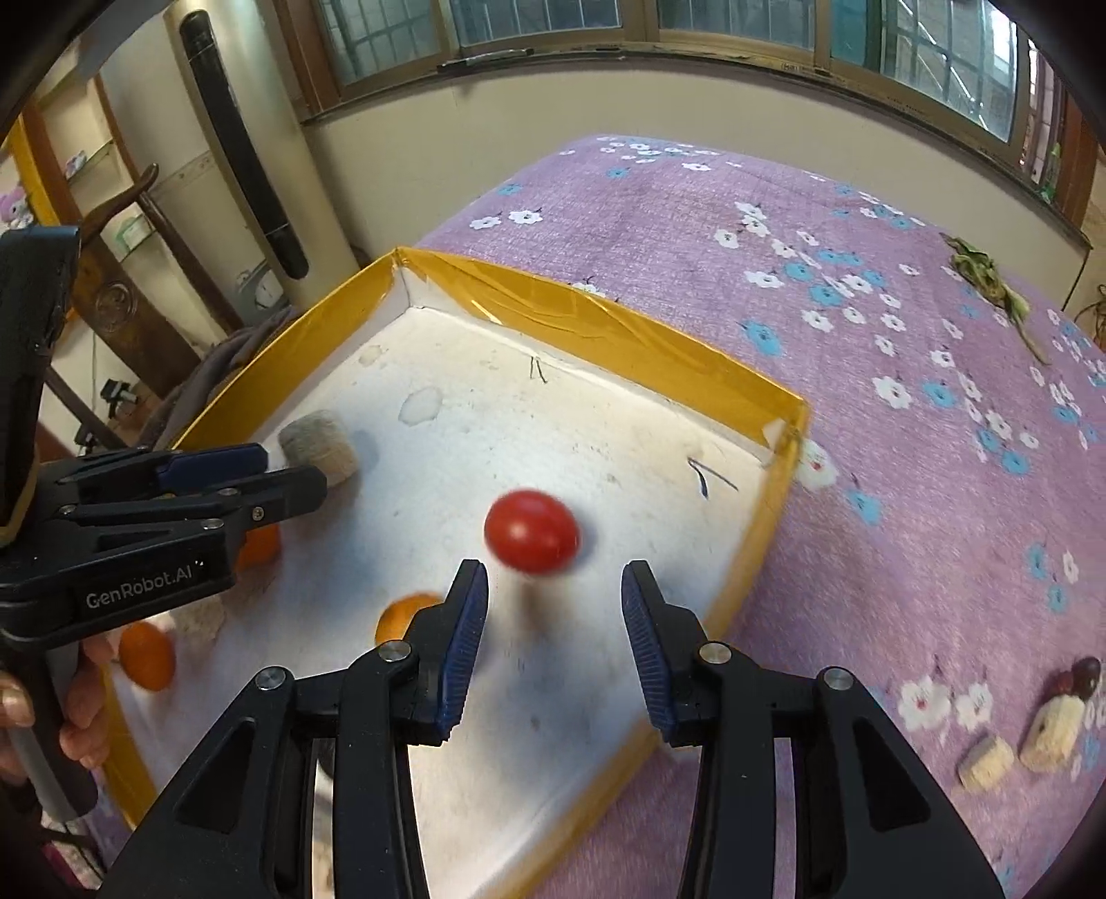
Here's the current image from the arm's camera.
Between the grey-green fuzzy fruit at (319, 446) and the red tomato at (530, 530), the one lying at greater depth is the grey-green fuzzy fruit.
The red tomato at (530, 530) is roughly 0.033 m across.
